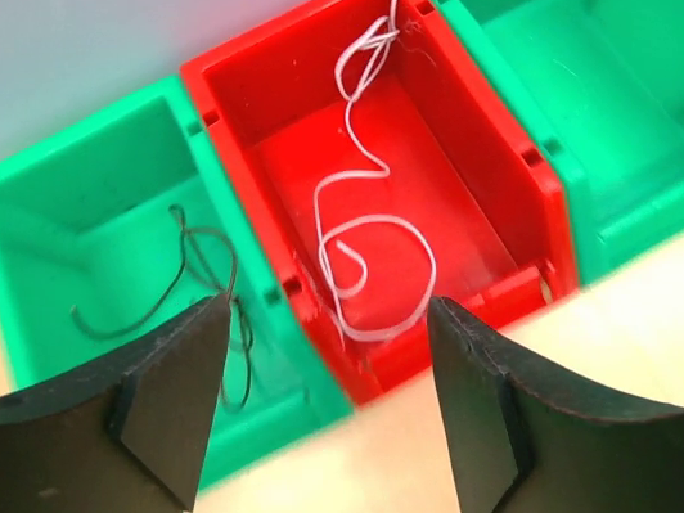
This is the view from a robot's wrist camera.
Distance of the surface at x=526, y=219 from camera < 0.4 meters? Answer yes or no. Yes.
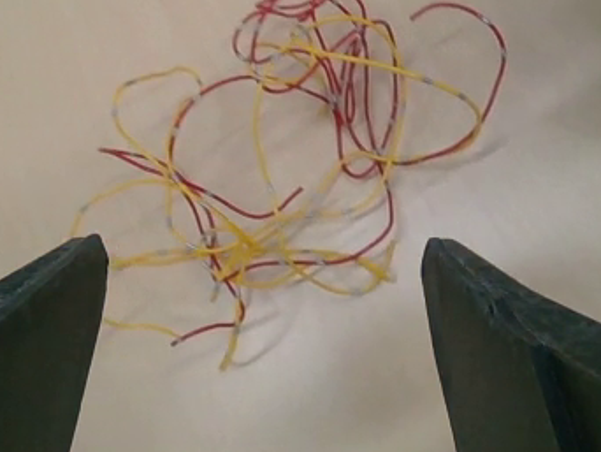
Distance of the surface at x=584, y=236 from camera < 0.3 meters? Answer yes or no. Yes.
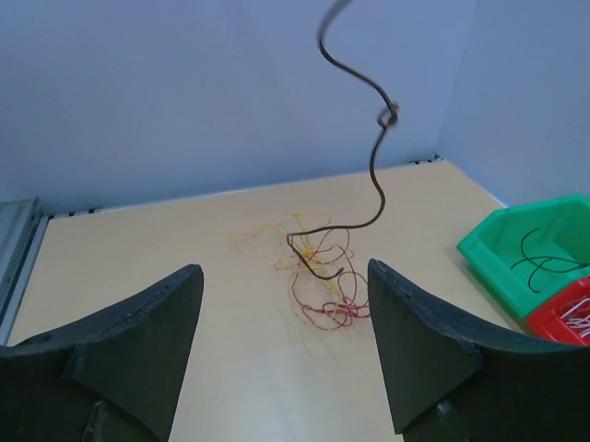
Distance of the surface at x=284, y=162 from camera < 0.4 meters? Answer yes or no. No.
